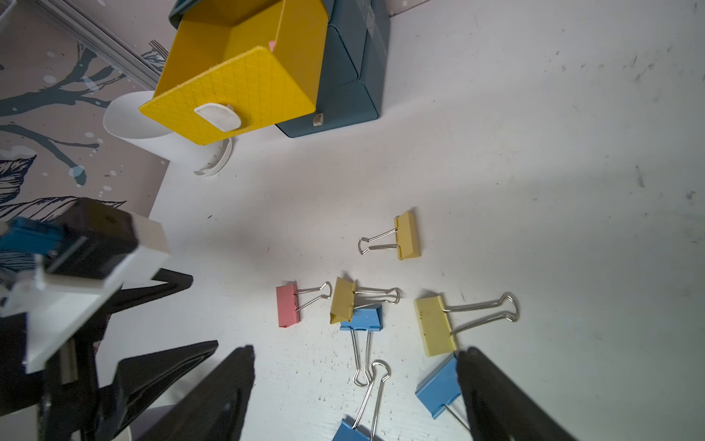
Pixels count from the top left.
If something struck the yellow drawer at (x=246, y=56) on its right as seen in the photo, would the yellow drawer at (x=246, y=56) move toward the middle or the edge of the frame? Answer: the edge
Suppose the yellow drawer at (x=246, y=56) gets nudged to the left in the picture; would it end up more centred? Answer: no
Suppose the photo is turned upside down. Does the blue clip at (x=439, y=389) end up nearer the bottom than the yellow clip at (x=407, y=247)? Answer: no
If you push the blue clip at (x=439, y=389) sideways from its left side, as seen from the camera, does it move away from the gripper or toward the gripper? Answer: away from the gripper
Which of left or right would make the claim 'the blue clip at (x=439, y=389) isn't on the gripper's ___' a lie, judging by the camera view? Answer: right
